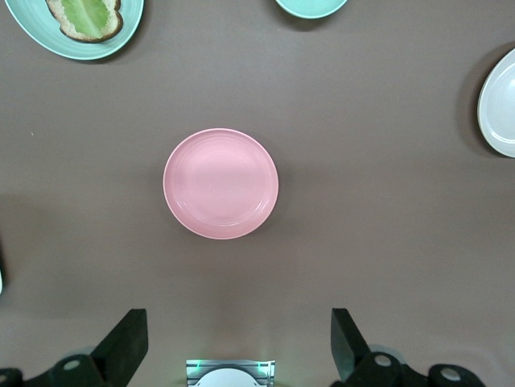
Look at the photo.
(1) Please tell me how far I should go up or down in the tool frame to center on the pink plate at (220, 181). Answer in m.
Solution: Up by 0.054 meters.
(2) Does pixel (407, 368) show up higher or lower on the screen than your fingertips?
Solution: Lower.
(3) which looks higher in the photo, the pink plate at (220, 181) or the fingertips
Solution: The pink plate at (220, 181).
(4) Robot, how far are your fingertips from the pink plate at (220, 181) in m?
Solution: Around 0.413 meters.
